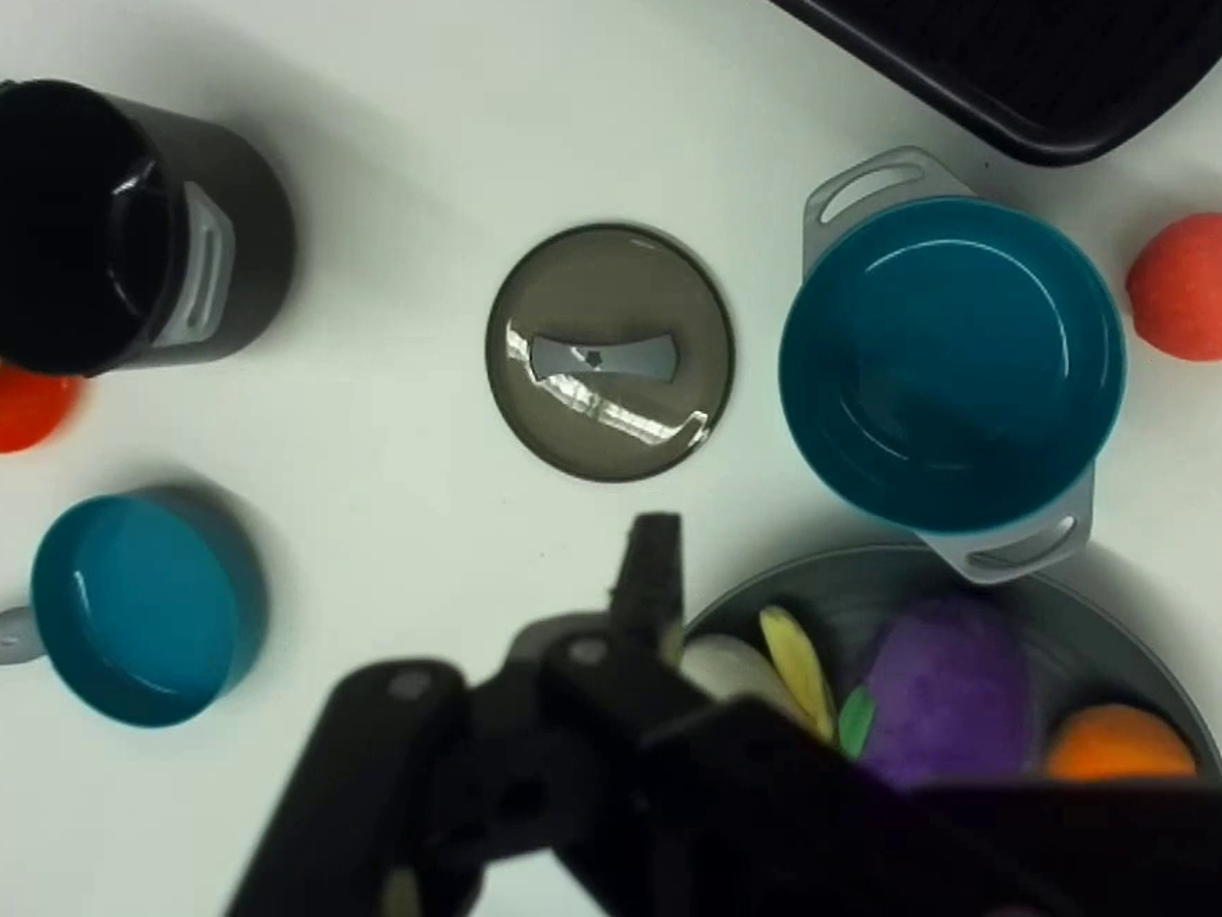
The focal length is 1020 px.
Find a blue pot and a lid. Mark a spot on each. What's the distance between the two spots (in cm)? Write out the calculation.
Blue pot: at (952, 336), depth ≈ 40.2 cm
Lid: at (605, 333), depth ≈ 44.1 cm
Difference in the image plane ≈ 14.2 cm
Depth difference = 44.1 − 40.2 = 3.9 cm
Distance = √(difference in the image plane² + depth difference²) = √(14.2² + 3.9²) = 14.7 cm
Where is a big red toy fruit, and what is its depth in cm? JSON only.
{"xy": [1212, 284], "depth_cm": 35.1}
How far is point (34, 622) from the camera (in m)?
0.498
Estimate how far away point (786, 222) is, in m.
0.420
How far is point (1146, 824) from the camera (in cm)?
9.1
